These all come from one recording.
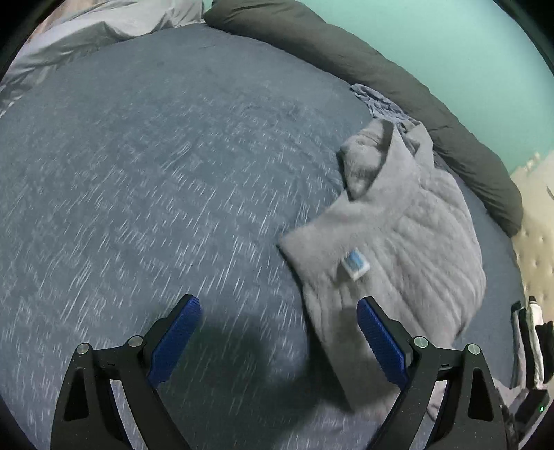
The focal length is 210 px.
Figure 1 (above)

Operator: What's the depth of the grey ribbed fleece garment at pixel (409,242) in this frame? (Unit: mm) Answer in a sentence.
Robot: It's 121 mm away.
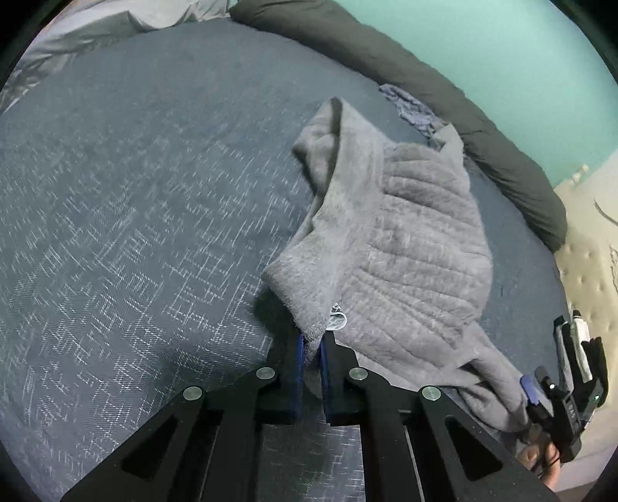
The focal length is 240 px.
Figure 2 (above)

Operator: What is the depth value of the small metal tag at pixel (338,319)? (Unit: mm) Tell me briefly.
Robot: 133 mm.
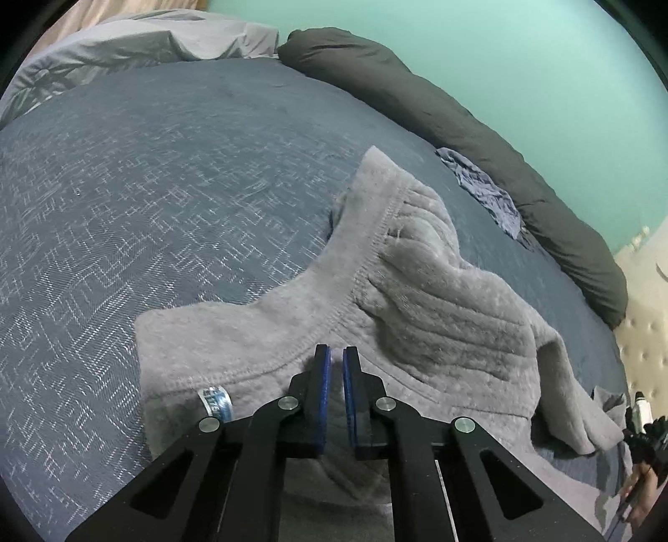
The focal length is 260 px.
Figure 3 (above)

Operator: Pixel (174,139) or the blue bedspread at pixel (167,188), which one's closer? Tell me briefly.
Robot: the blue bedspread at pixel (167,188)
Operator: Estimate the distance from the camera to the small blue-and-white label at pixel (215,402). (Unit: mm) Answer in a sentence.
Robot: The depth is 93 mm.
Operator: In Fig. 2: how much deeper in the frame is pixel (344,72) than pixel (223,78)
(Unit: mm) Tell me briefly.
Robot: Around 254 mm, I think.
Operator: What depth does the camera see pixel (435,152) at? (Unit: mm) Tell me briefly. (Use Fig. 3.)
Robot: 610 mm.
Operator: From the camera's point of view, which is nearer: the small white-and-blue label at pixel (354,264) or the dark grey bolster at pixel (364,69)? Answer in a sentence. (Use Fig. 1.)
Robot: The small white-and-blue label is closer to the camera.
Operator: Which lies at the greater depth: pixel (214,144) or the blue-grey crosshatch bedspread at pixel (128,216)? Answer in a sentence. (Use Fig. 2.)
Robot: The farther one is pixel (214,144).
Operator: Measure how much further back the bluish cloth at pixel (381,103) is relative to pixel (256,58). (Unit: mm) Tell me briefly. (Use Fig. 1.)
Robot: 124 mm behind.
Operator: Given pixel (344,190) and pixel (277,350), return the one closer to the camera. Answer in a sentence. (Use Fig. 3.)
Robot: Pretty sure it's pixel (277,350).
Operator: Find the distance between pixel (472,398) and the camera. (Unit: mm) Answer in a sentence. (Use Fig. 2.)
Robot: The camera is 169 mm from pixel (472,398).
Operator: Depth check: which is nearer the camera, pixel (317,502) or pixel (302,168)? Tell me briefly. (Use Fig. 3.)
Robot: Pixel (317,502), it seems.
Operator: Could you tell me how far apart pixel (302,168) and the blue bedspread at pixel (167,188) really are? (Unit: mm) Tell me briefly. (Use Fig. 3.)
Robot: 146 mm or so.
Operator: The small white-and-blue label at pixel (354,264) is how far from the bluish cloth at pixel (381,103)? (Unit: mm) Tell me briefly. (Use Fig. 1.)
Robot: Looks like 664 mm.
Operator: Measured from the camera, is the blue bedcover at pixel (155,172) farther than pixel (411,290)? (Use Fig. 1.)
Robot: yes
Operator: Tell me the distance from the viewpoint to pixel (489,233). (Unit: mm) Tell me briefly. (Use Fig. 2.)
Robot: Estimated at 428 mm.
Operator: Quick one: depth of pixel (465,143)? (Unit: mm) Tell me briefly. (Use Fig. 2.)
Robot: Somewhere near 639 mm.
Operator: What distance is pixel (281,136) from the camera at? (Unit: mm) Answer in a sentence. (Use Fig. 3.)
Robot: The camera is 287 mm from pixel (281,136).
